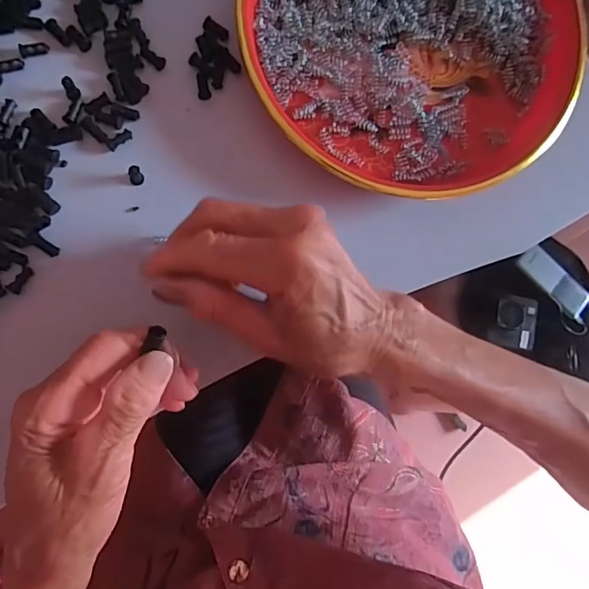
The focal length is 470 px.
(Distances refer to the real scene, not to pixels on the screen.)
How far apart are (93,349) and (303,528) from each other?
0.851 ft

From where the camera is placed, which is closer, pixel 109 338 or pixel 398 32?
pixel 109 338

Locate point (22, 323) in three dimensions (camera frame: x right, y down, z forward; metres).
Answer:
(-0.160, 0.017, 0.267)

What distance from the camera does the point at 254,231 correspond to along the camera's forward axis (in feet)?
0.70

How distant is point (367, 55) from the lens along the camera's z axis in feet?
1.00

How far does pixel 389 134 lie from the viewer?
308 mm

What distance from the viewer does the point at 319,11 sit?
0.977 ft

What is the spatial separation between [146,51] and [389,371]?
0.797ft

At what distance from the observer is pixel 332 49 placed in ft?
0.99

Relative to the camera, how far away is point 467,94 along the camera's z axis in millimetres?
315

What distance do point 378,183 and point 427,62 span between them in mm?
92

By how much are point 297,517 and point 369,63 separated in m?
0.35

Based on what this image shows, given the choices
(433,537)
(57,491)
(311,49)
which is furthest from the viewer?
(433,537)

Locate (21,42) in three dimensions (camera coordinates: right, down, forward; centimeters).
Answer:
(-16.7, -15.4, 27.4)

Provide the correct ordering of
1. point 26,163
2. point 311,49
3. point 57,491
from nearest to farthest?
point 57,491
point 26,163
point 311,49

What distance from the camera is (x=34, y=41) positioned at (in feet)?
0.91

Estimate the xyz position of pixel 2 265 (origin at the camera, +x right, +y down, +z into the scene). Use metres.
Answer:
(-0.168, -0.017, 0.261)

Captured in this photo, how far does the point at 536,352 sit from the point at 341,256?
0.62m

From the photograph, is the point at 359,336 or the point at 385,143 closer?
the point at 359,336

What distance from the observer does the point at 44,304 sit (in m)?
0.27

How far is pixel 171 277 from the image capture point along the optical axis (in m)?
0.21

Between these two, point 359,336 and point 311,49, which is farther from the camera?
point 311,49

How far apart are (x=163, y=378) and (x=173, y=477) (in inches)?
9.05
